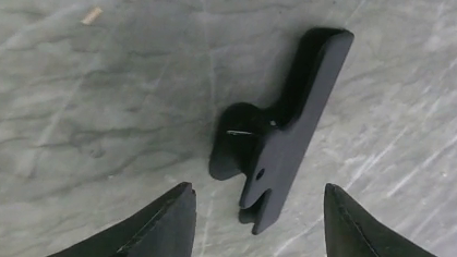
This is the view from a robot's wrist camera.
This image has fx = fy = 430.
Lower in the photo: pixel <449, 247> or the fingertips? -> pixel <449, 247>
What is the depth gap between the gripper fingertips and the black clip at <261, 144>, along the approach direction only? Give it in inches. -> 0.6
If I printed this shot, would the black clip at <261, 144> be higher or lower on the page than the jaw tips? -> higher
